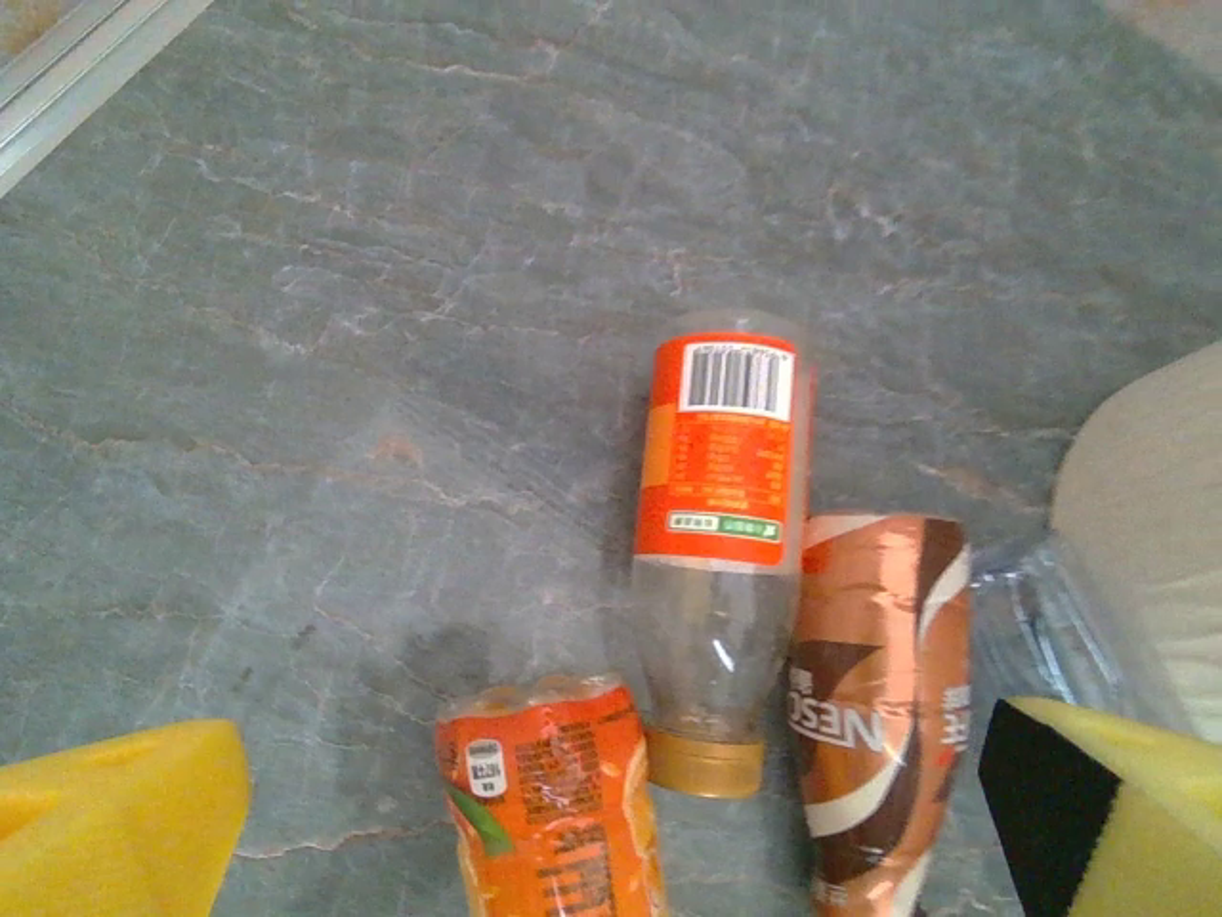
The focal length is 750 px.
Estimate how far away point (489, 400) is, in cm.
29.2
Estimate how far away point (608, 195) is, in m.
0.33
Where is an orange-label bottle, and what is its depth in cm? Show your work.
Position in the image: (718, 440)
Endpoints: (715, 559), (732, 332)
Apparent span = √((732 - 715)² + (559 - 332)²) = 228 px
Actual span ≈ 7.5 cm
Depth = focal length × actual span / apparent span = 750 × 7.5 / 228 = 24.7 cm
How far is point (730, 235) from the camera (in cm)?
33.3
